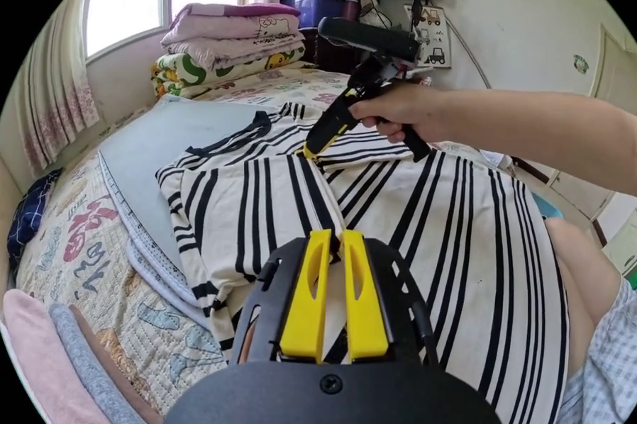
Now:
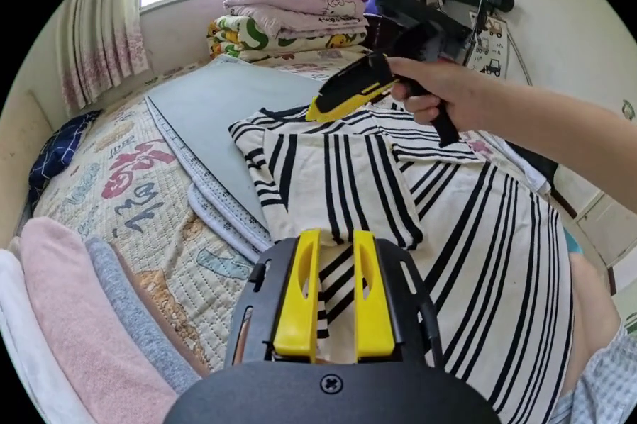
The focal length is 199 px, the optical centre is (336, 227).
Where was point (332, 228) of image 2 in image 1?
[237, 265]
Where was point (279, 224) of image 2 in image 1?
[194, 270]
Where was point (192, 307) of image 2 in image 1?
[139, 360]
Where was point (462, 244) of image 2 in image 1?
[407, 244]
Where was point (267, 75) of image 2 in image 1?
[203, 109]
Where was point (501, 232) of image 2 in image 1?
[456, 221]
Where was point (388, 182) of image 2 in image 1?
[310, 197]
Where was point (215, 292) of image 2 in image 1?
[154, 344]
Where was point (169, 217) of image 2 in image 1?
[114, 274]
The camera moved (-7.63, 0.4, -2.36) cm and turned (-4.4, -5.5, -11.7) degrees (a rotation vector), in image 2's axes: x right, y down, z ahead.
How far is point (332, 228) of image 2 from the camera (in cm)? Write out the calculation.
In image 1: (237, 265)
Lens distortion: too large to triangulate
Estimated depth ≈ 21.6 cm
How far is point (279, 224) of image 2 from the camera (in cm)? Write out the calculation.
In image 1: (194, 270)
Lens distortion: too large to triangulate
Estimated depth ≈ 22.1 cm
